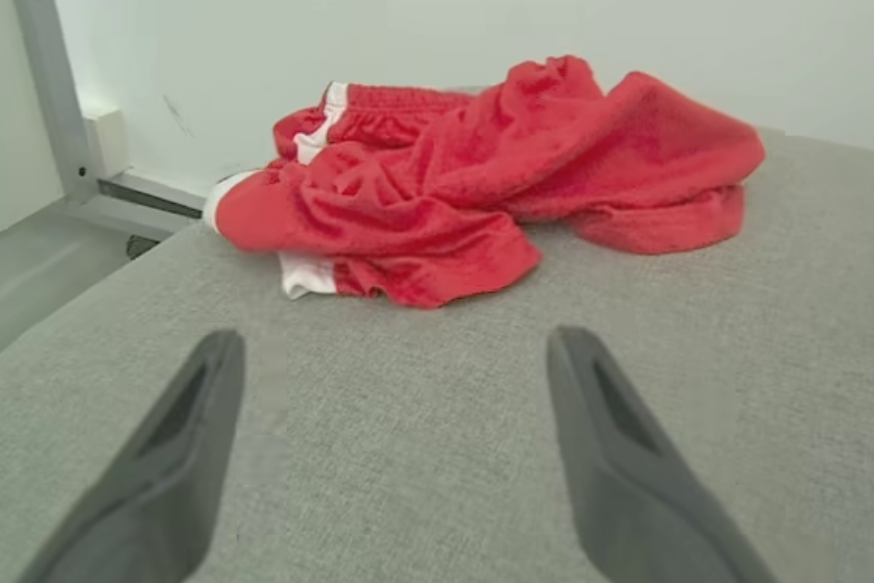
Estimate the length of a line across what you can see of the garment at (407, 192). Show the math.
Physical size ≈ 27.7 cm
Opposite edges: (201, 215), (763, 153)
Apparent size = √((763 − 201)² + (215 − 153)²) = 565 px
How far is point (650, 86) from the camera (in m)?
0.335
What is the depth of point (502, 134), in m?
0.397
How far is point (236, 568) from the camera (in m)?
0.225
